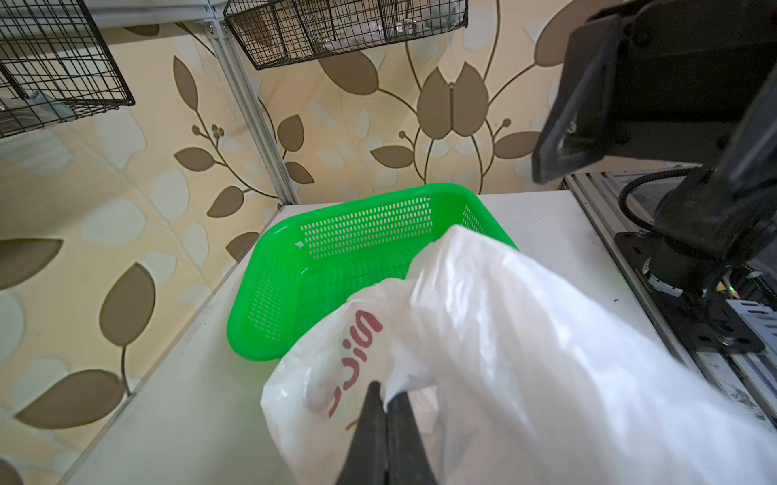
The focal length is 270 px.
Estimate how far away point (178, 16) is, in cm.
46.7
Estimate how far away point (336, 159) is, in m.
0.713
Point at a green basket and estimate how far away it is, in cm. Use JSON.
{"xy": [344, 246], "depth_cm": 52.1}
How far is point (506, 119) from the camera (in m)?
0.582
